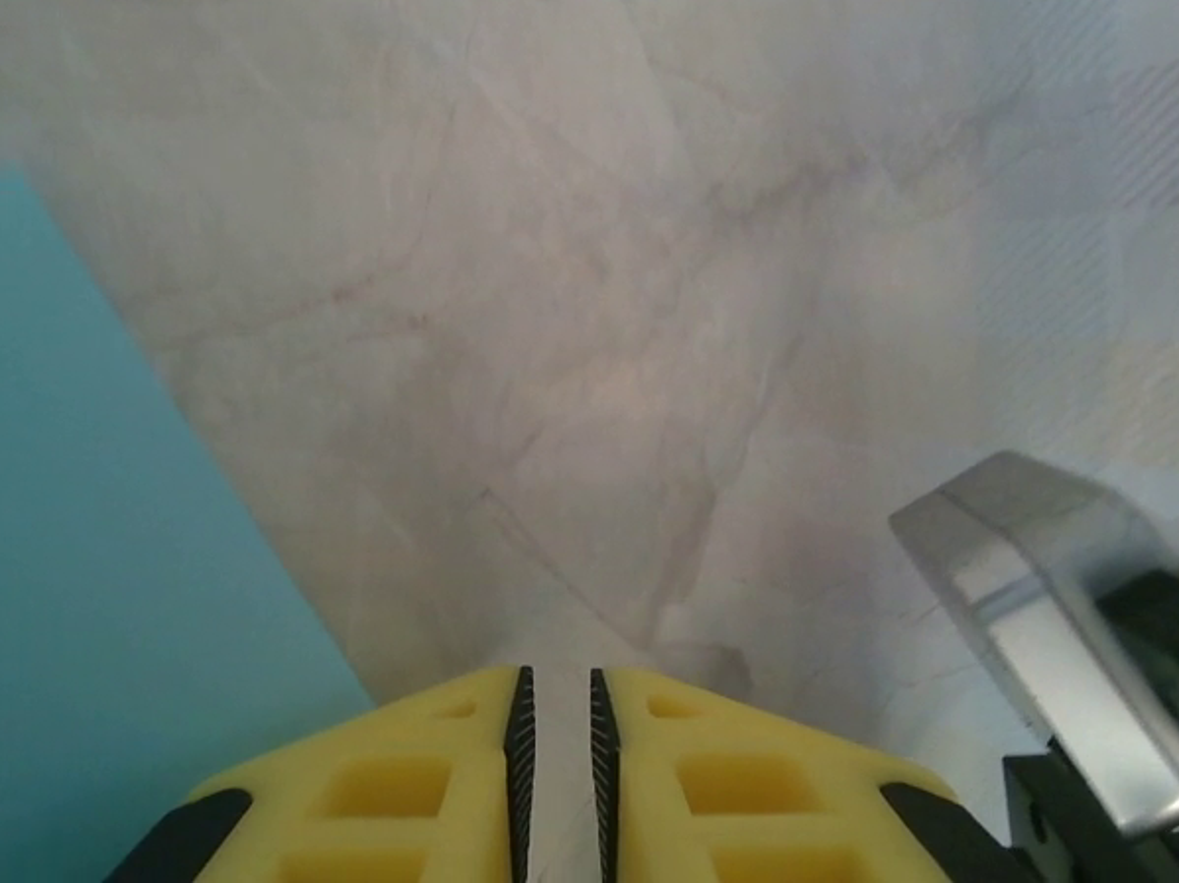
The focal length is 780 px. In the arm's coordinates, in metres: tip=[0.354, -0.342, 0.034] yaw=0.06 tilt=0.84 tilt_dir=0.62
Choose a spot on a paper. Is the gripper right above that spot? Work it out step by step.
Paper: pixel (95, 588)
Spot straight below the gripper: (495, 676)
Offset right in the image ≈ -0.046 m
Offset up in the image ≈ 0.020 m
Image right, in the arm's axes = (cos(yaw), sin(yaw)) = (cos(0.06), sin(0.06)) = (0.998, 0.060)
Image up, in the arm's axes = (-sin(yaw), cos(yaw)) = (-0.060, 0.998)
Move = offset right × image right + offset up × image up = -0.046 × (0.998, 0.060) + 0.020 × (-0.060, 0.998) = (-0.047, 0.017) m
Target = tip + move = (0.354, -0.342) + (-0.047, 0.017) = (0.307, -0.325) m
Distance to move = √((-0.047)² + 0.017²) = 0.050 m
Lined up (within 0.02 m)? 0.050 ≥ 0.02, so no
